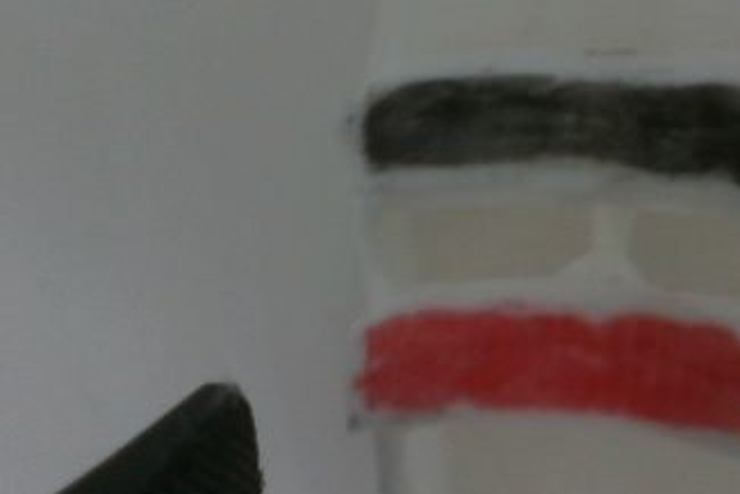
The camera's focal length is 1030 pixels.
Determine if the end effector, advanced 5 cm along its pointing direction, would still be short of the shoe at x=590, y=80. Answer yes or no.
no
